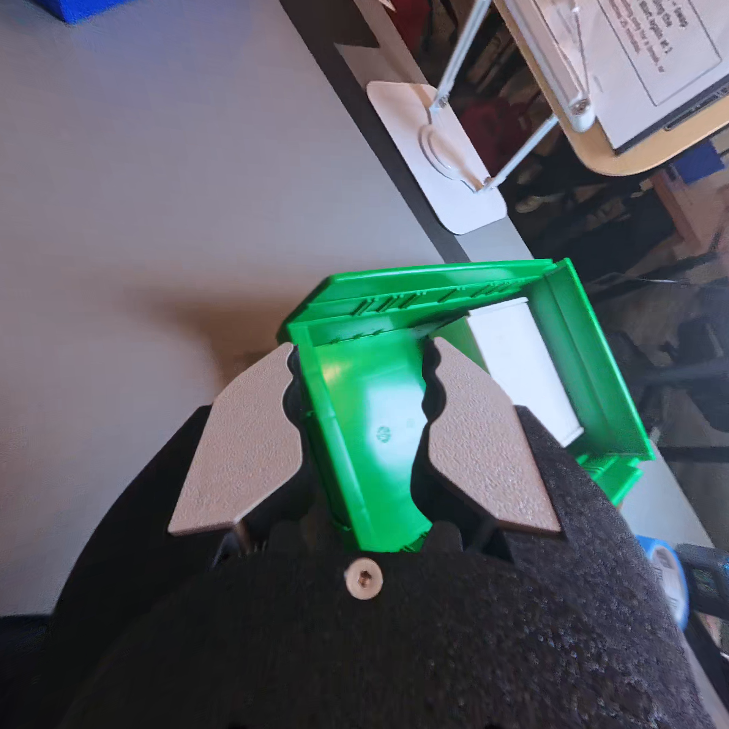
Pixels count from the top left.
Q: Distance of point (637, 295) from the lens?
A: 2.46 metres.
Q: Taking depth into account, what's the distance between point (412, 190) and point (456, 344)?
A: 0.22 metres.
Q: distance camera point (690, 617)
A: 0.42 metres.
